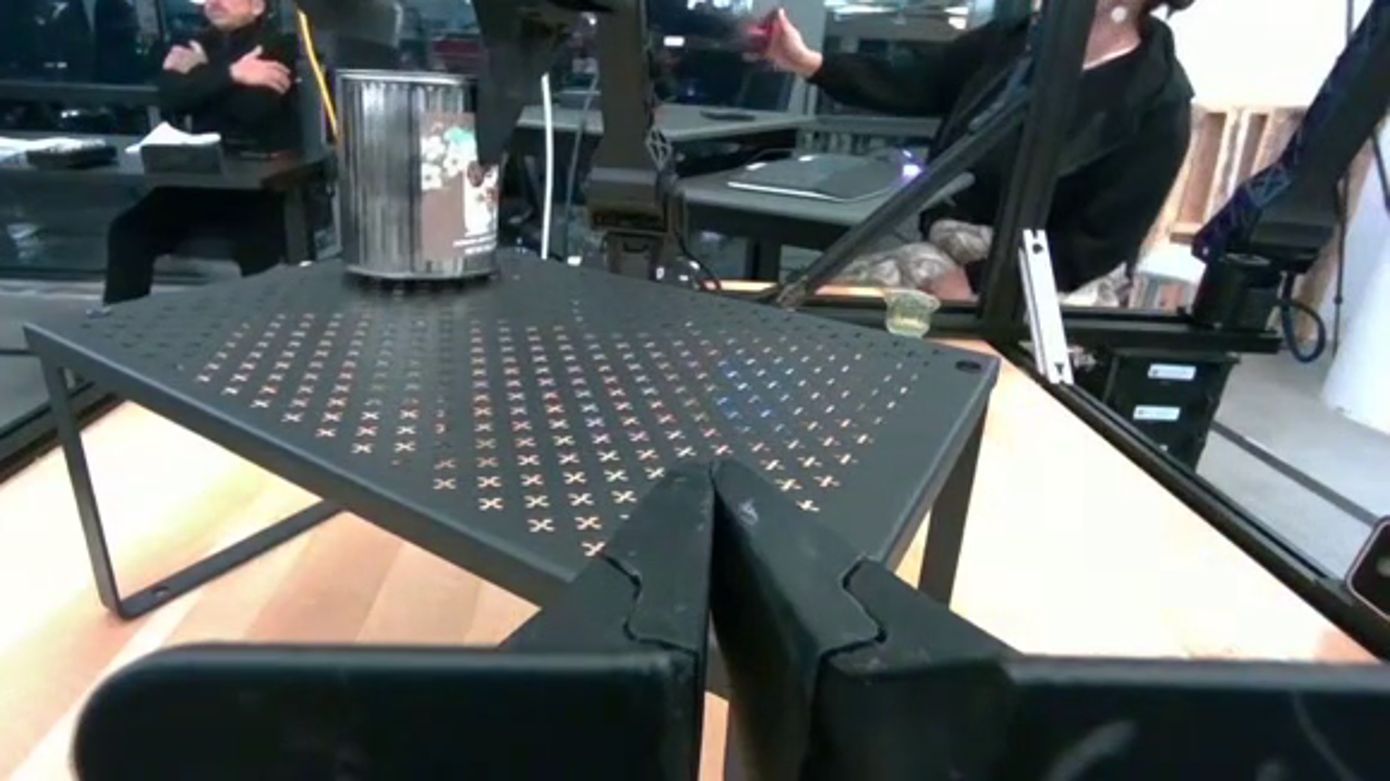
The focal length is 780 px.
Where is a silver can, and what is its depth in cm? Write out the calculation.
Location: (415, 173)
Edges: (415, 71), (419, 282)
Span in the image = √((419 - 415)² + (282 - 71)²) = 211 px
Real span ≈ 9.1 cm
Depth = focal length · real span / span in the image = 780 · 9.1 / 211 = 33.6 cm
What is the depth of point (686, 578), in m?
0.070
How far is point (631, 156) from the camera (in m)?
0.672
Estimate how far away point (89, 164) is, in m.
2.455
